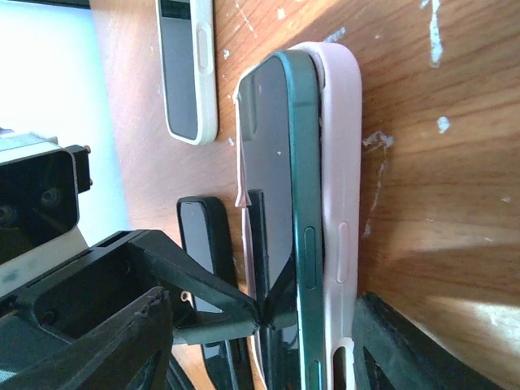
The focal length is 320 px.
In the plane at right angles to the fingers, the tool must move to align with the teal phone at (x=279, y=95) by 4 mm to the right and 57 mm up.
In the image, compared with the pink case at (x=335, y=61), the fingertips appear lower.
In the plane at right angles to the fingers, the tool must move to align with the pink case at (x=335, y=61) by 17 mm to the right and 66 mm up.
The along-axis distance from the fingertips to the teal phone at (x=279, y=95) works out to 20 mm.
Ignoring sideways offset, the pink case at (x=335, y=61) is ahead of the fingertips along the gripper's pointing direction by 17 mm.
